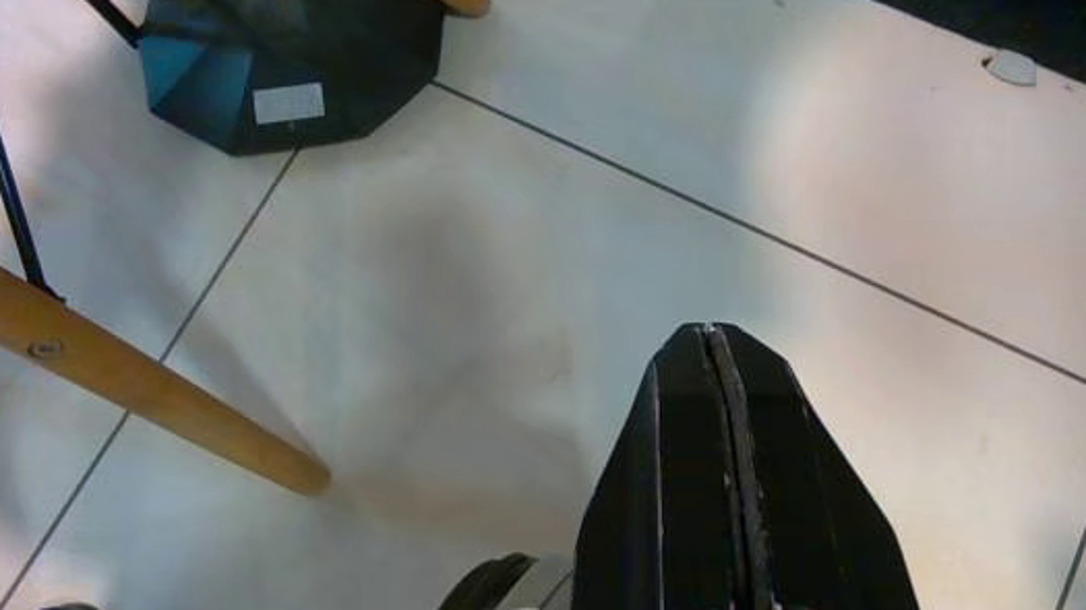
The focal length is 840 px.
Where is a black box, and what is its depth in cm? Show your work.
Location: (288, 67)
Endpoints: (144, 79), (444, 31)
Apparent span = √((444 - 144)² + (79 - 31)²) = 304 px
Real span ≈ 24.7 cm
Depth = focal length × real span / apparent span = 840 × 24.7 / 304 = 68.2 cm
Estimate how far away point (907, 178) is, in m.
0.604
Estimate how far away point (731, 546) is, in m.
0.069
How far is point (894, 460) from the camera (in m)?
0.557
